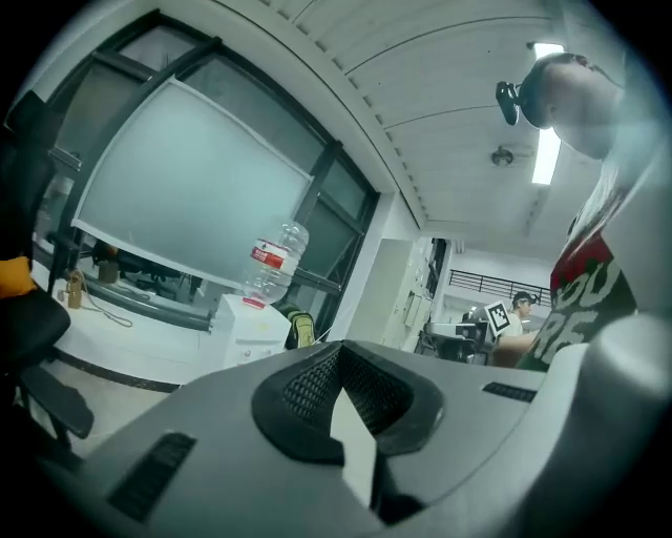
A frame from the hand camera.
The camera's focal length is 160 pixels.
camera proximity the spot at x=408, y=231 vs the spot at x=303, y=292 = The spot at x=303, y=292.
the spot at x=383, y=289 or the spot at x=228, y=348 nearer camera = The spot at x=228, y=348.
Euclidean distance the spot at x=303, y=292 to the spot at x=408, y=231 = 1.91 meters.
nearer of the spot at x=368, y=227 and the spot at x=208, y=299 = The spot at x=208, y=299.
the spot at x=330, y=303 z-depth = 1.97 meters.
